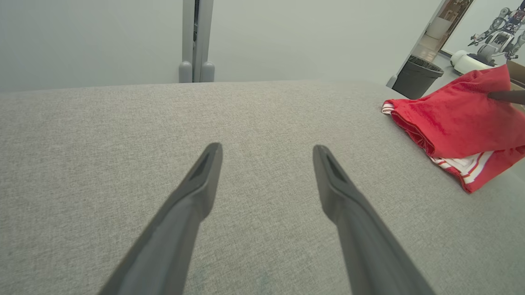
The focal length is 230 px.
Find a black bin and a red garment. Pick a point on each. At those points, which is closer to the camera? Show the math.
Black bin: pixel (419, 74), depth ≈ 115.9 cm
Red garment: pixel (472, 132), depth ≈ 35.9 cm
Comparison: 35.9 < 115.9
Closer to the camera: red garment
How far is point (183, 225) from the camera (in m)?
0.07
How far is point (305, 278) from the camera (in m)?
0.17
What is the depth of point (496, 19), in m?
2.40
